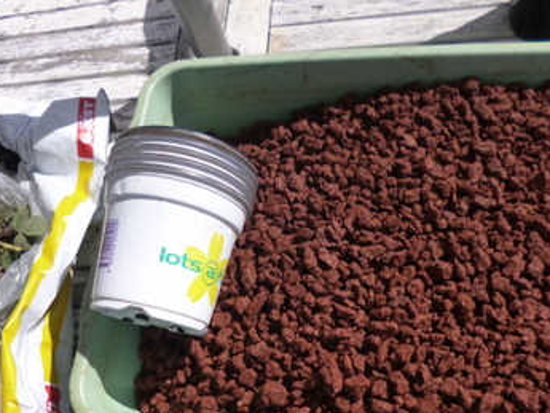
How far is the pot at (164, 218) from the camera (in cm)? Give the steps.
Edge pixels: (191, 130), (152, 325)
Real span ~ 18.5 cm
Span in pixels = sqrt((191 - 152)**2 + (325 - 130)**2) = 199 px
Focal length ~ 530 px
Distance = focal length * real span / span in pixels = 530 * 18.5 / 199 = 49.3 cm
